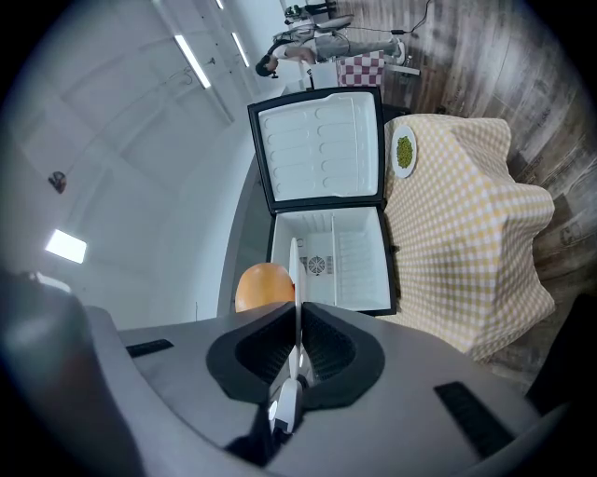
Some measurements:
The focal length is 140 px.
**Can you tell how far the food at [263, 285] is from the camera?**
12.8cm

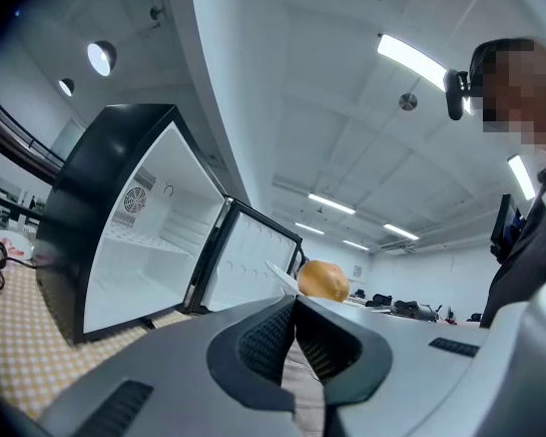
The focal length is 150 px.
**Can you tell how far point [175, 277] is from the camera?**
50.2cm

